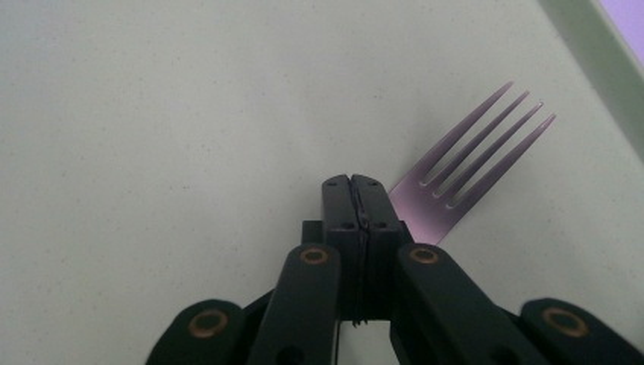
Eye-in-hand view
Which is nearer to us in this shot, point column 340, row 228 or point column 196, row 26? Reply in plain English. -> Looks like point column 340, row 228.
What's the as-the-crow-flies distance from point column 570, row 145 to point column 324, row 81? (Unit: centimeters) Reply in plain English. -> It's about 9.6 cm.
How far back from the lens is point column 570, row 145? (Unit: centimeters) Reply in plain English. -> 12.3 cm, roughly.
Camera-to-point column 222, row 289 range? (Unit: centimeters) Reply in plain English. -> Roughly 11.1 cm from the viewpoint.
